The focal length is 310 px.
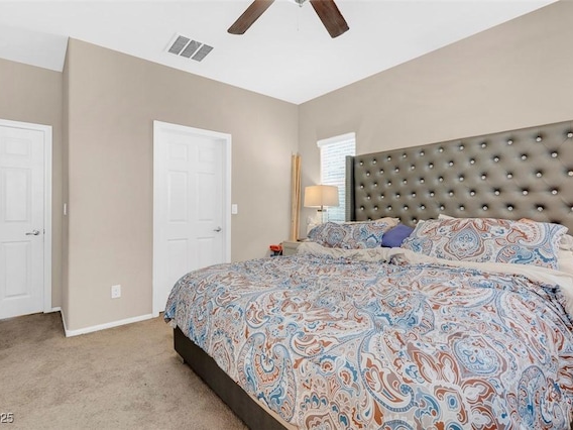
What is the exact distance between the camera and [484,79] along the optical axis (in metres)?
2.62

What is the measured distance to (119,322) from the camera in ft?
9.69

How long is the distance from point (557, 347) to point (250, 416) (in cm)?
128

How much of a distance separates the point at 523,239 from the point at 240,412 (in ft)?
6.18

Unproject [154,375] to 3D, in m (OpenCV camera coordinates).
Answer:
(-0.88, 1.08, 2.04)

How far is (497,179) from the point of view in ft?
8.16

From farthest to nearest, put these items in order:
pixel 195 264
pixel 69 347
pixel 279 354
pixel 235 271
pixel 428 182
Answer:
pixel 195 264 > pixel 428 182 > pixel 69 347 > pixel 235 271 > pixel 279 354

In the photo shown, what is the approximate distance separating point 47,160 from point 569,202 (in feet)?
15.3

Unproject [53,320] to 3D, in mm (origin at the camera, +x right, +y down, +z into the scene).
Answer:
(-2342, 1060, 3041)

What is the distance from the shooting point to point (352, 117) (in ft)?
11.9

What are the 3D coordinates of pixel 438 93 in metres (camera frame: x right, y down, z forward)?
(1.42, -1.14, 2.91)

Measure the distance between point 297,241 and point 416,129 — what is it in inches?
71.3

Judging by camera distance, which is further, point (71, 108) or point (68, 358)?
point (71, 108)

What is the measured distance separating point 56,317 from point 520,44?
4.87 metres

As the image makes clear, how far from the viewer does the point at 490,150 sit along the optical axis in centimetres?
252

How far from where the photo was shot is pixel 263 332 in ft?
4.17

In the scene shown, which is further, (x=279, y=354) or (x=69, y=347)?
(x=69, y=347)

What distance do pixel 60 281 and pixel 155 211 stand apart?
1384 mm

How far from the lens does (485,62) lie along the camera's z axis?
2608 millimetres

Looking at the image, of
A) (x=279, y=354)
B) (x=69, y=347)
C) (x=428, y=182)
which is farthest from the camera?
(x=428, y=182)

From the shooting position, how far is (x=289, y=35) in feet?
8.85

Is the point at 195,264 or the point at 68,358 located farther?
the point at 195,264

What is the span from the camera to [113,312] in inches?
115
